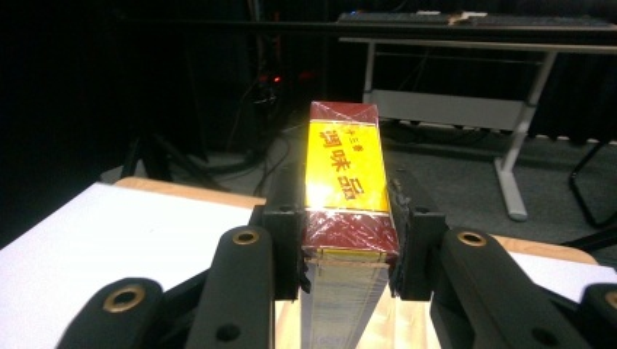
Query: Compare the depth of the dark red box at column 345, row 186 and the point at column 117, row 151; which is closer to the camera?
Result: The dark red box at column 345, row 186 is closer.
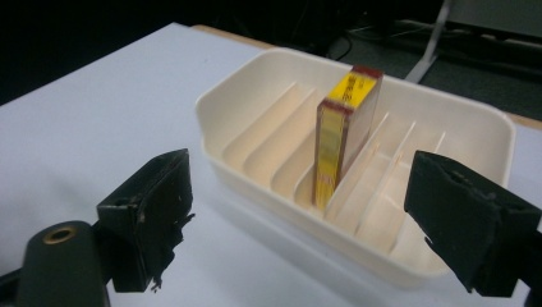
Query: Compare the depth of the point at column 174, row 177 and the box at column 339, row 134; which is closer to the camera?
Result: The point at column 174, row 177 is closer.
